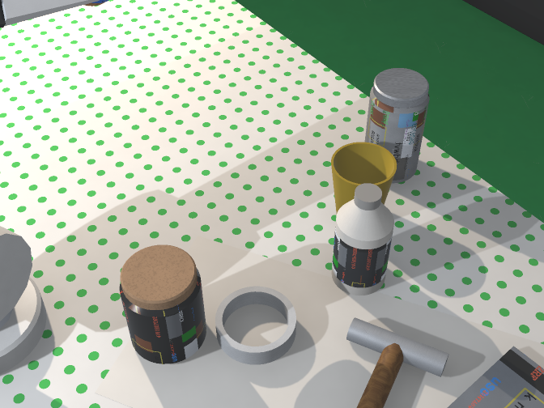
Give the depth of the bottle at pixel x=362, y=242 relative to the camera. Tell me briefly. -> It's 82.3 cm away.
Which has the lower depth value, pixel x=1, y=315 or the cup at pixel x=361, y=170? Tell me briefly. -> Pixel x=1, y=315, by the look of it.
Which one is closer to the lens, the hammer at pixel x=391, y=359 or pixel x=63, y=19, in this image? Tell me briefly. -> The hammer at pixel x=391, y=359, I think.
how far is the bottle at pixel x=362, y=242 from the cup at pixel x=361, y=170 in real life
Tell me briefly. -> Straight line: 17.4 cm.
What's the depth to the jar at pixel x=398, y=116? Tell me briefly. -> Depth: 93.8 cm.
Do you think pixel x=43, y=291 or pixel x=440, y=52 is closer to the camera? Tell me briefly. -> Should be pixel x=43, y=291.
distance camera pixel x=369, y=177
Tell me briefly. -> Estimated at 97.5 cm.
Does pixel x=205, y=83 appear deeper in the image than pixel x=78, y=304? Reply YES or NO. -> YES
